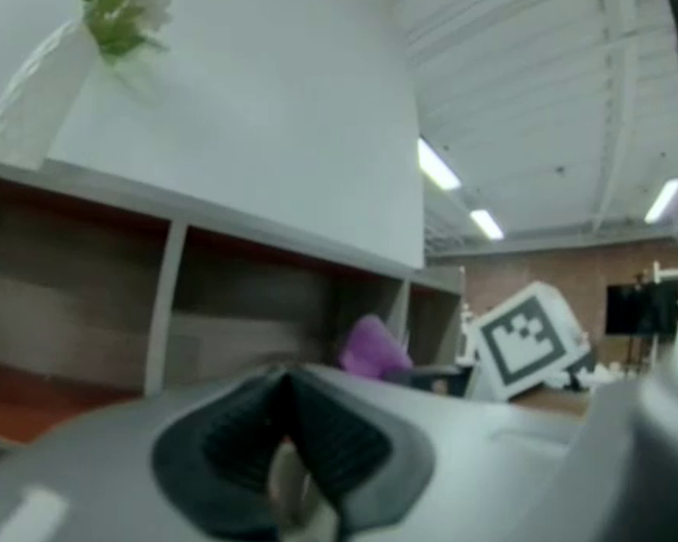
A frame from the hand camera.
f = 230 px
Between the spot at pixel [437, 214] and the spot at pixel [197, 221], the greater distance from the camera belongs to the spot at pixel [437, 214].
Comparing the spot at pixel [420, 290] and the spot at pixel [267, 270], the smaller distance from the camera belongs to the spot at pixel [267, 270].
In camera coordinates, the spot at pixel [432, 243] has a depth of 218 inches.
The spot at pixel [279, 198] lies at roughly 15 inches from the camera.
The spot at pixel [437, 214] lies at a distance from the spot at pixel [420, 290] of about 158 inches.
